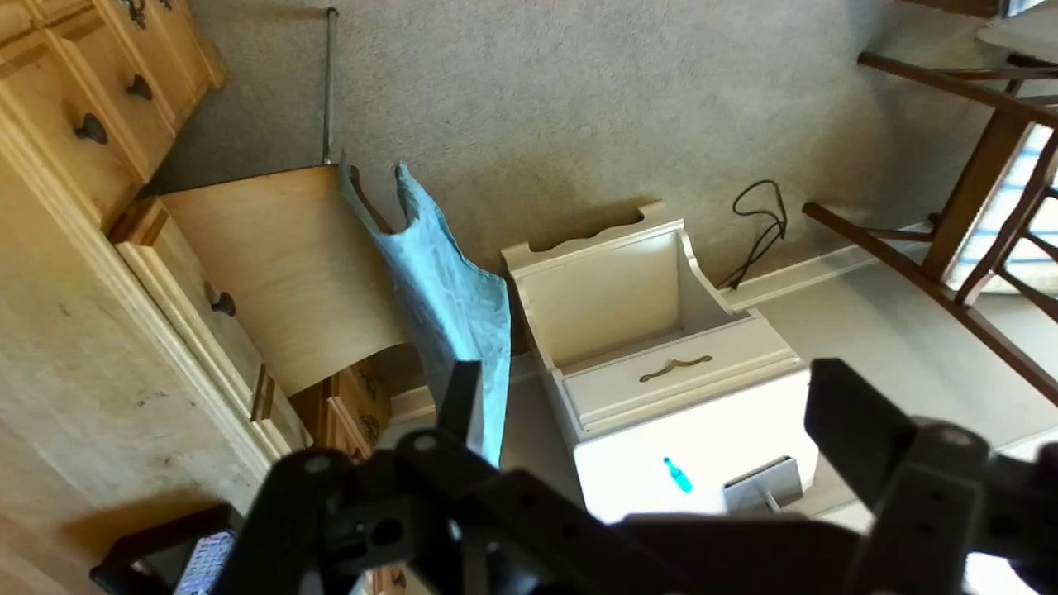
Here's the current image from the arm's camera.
- Turning the picture 90 degrees clockwise into portrait, which half would hold the small drawer at (725, 352), the bottom or top?
- bottom
- Suppose a robot drags the small drawer at (725, 352) a little to the left. Relative to the image, is that toward the centre or away from the centre?
- toward the centre
